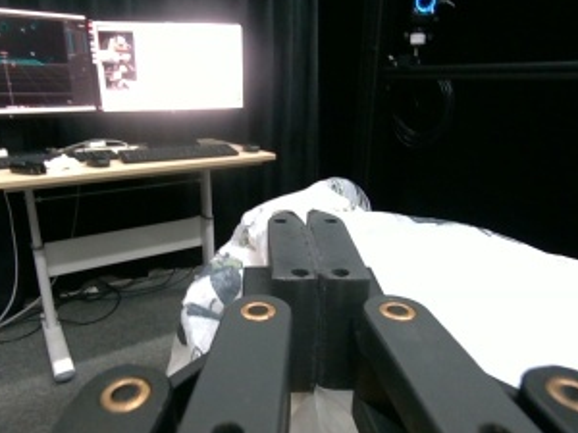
### How far does pixel <70, 141> lie from the point of view of this shot? Round it.
1.7 m.

### How far does pixel <286, 72> lie from the point of view of this shot? Round it.
2.3 m.

### How far does pixel <0, 143> lie from the point of view of this shot? Round it.
1.5 m.

### How far does pixel <2, 160> lie from the point of view of this shot? Round it.
1.3 m.

### How far does pixel <203, 224> lie from the point of view of this shot? Round it.
1.9 m.

### How far does pixel <218, 91> lie from the point of view of this shot? Round it.
1.7 m.

### Straight-line distance, pixel <70, 141> to pixel <2, 160>? Round it.
0.4 m.

### Could you check if pixel <316, 351> is closer to the camera than 0.1 m?
Yes.

